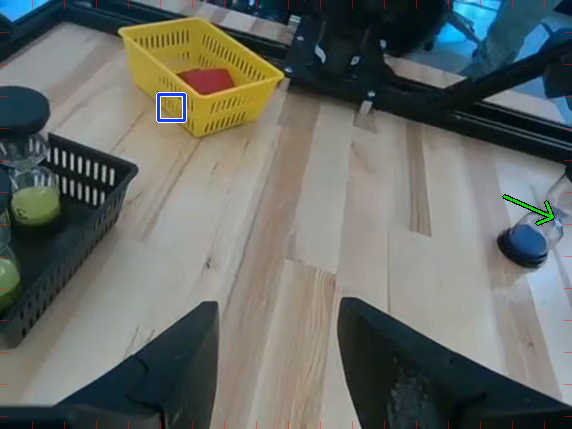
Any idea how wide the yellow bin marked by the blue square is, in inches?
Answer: 6.8 in
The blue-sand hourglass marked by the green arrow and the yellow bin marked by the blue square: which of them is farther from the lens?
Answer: The yellow bin
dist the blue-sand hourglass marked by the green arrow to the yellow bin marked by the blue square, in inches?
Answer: 14.9 in
